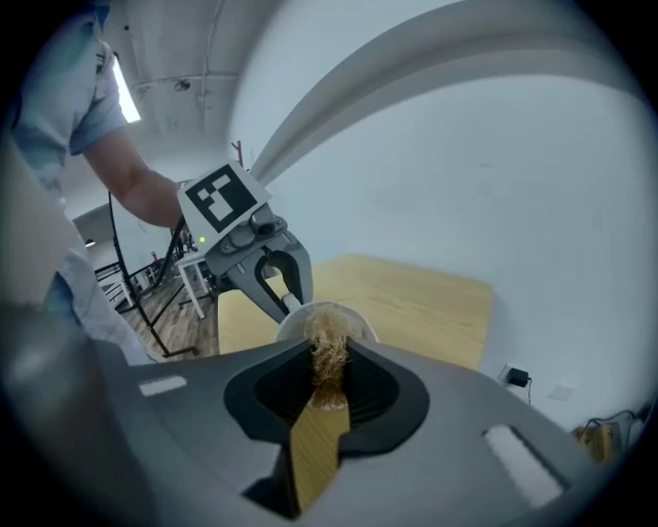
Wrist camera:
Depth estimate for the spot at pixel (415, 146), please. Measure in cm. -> 38.9 cm
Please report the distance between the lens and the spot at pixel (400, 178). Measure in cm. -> 47.2 cm
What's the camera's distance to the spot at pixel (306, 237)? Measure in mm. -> 1076 mm
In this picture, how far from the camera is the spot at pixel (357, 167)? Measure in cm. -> 58.9 cm
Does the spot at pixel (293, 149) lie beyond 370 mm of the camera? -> yes
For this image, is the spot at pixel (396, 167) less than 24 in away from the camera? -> yes
